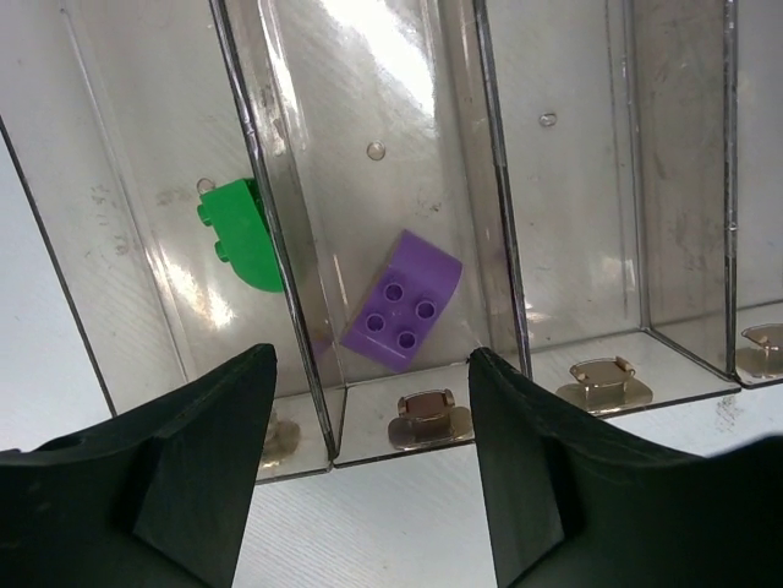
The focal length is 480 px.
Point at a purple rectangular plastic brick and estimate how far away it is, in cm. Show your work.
Pixel: (414, 288)
Edge pixels: (372, 359), (436, 247)
Span in pixels = √((436 − 372)² + (359 − 247)²) = 129 px
Real span ≈ 5.8 cm
Depth = focal length × real span / span in pixels = 480 × 5.8 / 129 = 21.6 cm
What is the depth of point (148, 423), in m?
0.085
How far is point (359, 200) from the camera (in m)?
0.217
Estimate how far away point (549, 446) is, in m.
0.075
